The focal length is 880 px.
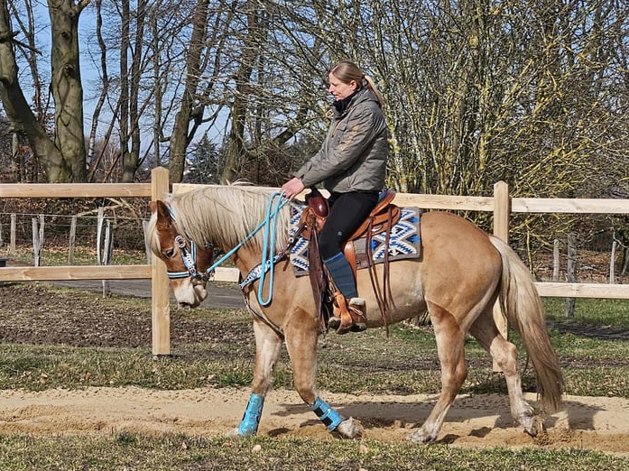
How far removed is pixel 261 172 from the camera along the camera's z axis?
27.0 metres

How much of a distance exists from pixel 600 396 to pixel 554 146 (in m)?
6.33

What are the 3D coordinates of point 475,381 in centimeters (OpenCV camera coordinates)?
(155, 140, 847)

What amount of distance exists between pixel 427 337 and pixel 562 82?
429cm

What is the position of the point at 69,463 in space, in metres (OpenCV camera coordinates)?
(-1.42, 1.31, 5.07)

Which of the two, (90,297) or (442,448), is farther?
(90,297)

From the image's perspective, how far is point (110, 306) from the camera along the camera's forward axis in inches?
642

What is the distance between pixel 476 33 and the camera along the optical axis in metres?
12.9

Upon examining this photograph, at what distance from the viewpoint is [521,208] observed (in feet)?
30.8

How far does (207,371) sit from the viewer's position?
865 centimetres

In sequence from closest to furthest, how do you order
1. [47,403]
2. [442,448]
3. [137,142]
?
[442,448], [47,403], [137,142]

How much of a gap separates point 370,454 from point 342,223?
150 centimetres

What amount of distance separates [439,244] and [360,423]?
1520mm

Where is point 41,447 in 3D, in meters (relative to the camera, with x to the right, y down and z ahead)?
(-1.71, 1.33, 5.49)

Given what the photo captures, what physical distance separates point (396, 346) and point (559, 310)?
8.27 meters

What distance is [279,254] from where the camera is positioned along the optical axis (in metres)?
5.96

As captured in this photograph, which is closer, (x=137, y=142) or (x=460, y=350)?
(x=460, y=350)

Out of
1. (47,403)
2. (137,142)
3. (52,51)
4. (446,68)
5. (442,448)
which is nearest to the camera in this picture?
(442,448)

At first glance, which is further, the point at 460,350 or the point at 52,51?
the point at 52,51

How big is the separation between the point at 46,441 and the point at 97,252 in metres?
15.8

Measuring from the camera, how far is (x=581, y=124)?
43.6ft

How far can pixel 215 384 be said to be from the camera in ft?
27.1

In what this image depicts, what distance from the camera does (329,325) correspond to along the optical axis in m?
5.99
